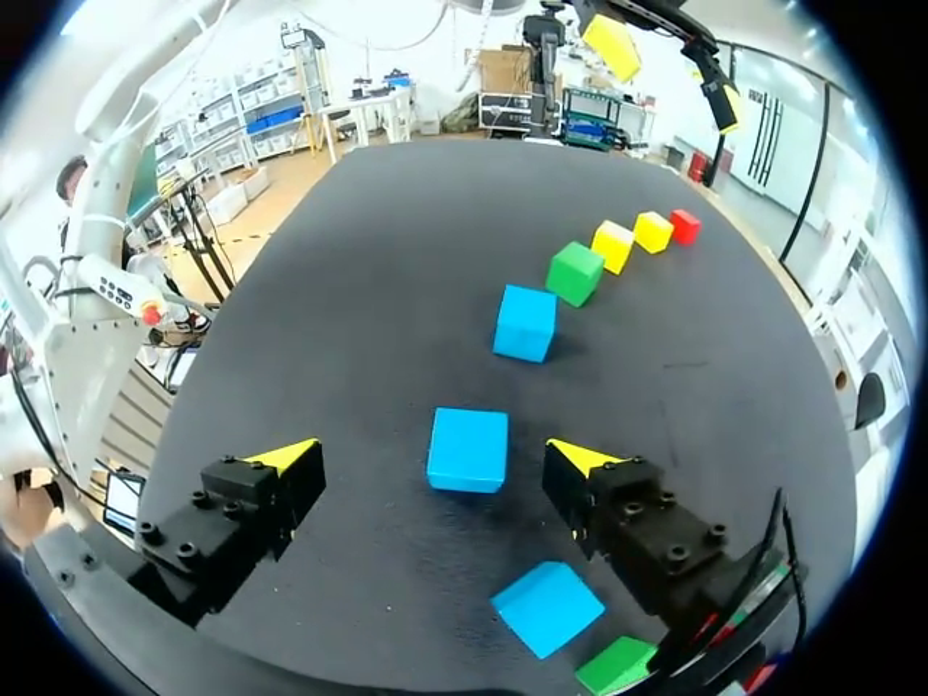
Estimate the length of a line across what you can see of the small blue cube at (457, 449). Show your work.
Actual size ≈ 3.0 cm
Edge pixels: (429, 447), (506, 454)
Size in pixels = √((506 − 429)² + (454 − 447)²) = 77 px
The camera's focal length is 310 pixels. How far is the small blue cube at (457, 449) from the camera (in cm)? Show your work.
Depth = focal length × actual size ÷ size in pixels = 310 × 3.0 ÷ 77 = 12.1 cm
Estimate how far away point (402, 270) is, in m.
0.23
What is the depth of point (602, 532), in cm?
5.6
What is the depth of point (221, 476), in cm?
6.0
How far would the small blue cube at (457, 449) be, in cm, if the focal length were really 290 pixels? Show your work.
Depth = focal length × actual size ÷ size in pixels = 290 × 3.0 ÷ 77 = 11.3 cm
